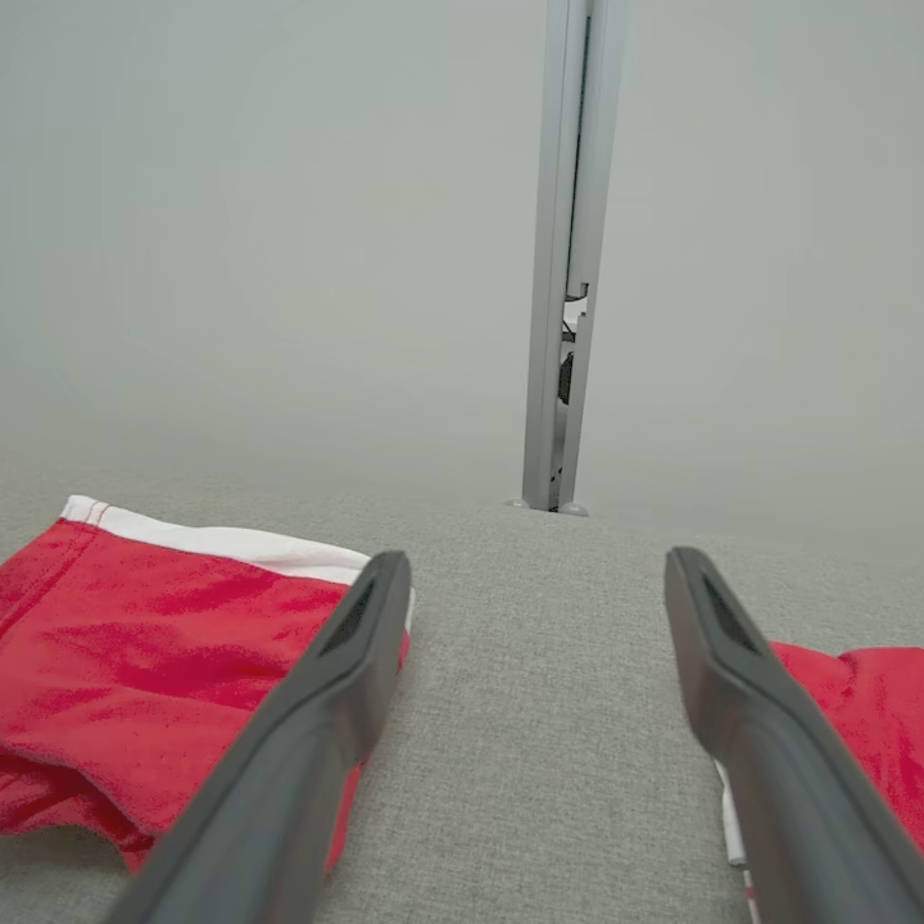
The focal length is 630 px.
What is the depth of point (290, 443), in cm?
65.0
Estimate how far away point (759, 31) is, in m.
0.446
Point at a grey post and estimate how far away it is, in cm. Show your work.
Location: (555, 254)
Opposite edges: (536, 253), (601, 257)
Span in the image = √((601 − 536)² + (257 − 253)²) = 65 px
Actual span ≈ 5.5 cm
Distance = focal length × actual span / span in the image = 630 × 5.5 / 65 = 53.3 cm
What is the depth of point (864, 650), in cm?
28.0
